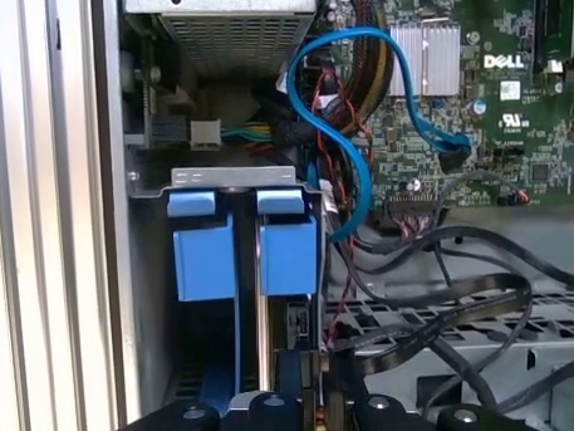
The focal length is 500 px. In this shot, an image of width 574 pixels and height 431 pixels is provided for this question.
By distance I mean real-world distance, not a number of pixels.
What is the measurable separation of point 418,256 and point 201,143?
182mm

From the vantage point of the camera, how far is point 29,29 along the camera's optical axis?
0.301 m

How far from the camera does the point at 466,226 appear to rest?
1.107 feet

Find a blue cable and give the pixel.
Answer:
(410,94)

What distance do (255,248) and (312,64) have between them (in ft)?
0.424

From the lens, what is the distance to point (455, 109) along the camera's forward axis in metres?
0.319

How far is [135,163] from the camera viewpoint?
17.0 centimetres

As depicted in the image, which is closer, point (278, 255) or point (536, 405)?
point (278, 255)

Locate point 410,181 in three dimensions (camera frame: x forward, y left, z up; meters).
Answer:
(0.322, -0.079, 0.022)

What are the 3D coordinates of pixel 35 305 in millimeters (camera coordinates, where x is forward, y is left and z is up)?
(321, 165, -60)

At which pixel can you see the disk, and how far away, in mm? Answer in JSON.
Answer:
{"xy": [289, 260], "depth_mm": 182}

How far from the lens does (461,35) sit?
313 millimetres

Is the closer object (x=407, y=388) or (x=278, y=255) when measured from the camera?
(x=278, y=255)

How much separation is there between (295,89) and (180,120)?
0.177 ft

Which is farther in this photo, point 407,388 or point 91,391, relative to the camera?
point 91,391

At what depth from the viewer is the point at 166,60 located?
194 millimetres

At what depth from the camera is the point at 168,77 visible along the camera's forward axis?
197 millimetres

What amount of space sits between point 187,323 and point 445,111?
213 millimetres

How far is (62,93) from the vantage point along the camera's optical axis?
0.308 m
